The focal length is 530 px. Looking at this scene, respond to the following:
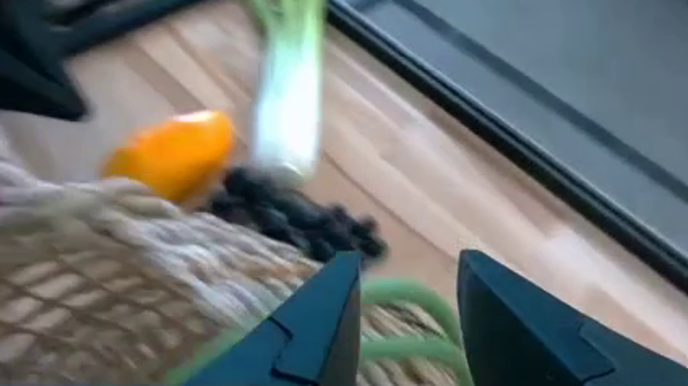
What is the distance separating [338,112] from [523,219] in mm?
209

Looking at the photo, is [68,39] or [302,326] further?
[68,39]

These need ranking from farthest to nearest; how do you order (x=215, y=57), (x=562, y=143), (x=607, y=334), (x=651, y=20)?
1. (x=651, y=20)
2. (x=562, y=143)
3. (x=215, y=57)
4. (x=607, y=334)

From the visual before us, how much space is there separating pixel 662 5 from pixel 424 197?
236.8 cm

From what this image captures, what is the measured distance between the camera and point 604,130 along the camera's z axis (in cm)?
177.4

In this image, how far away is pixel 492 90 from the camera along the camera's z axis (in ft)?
6.095

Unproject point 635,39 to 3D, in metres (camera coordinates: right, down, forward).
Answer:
(1.195, -0.629, 2.096)

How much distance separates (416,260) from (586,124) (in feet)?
5.192

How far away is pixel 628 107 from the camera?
185.4 cm

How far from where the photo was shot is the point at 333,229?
0.420 metres

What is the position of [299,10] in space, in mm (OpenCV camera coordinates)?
(-47, -197, 576)

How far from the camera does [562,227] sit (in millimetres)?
474

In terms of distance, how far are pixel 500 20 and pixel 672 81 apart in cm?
70.0

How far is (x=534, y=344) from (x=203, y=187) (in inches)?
16.50

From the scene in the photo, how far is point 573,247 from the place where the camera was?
46.3cm

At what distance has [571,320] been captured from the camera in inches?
2.86

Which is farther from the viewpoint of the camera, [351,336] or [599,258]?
[599,258]

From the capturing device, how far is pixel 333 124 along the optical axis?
52.9 cm

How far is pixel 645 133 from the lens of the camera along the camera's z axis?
5.847 ft

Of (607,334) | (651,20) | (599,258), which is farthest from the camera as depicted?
(651,20)

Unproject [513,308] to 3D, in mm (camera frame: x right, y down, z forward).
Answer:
(25, 17, 76)

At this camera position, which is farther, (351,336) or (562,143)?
(562,143)

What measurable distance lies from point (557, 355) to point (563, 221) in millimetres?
452
